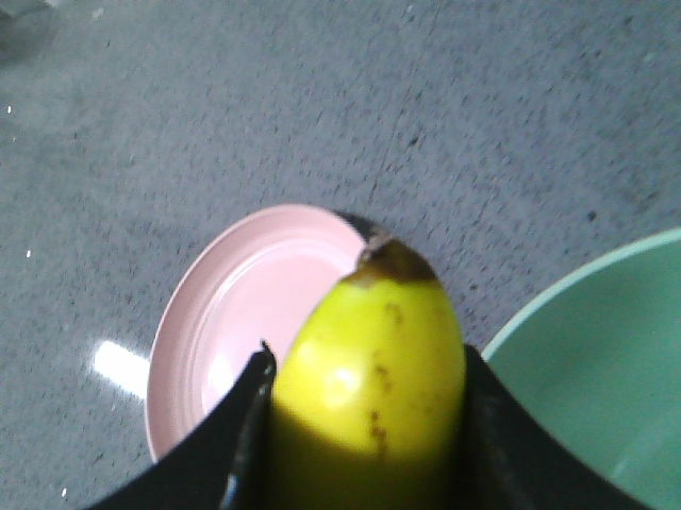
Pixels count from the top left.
* **the plate near (229, 303) → the banana near (372, 352) length:** 31 cm
* **the spot at (95, 224) depth value:** 53 cm
* **depth order the plate near (229, 303) vs the banana near (372, 352) - farther:** The plate
